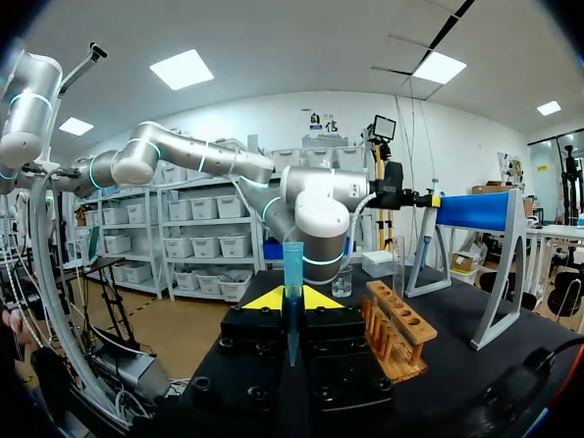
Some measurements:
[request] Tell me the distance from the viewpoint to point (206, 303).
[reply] 207.5 cm
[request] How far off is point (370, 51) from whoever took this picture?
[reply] 156.9 cm
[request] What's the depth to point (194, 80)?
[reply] 184.3 cm
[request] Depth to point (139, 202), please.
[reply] 244.4 cm
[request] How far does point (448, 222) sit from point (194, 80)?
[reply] 267.4 cm
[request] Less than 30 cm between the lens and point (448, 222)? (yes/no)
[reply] No
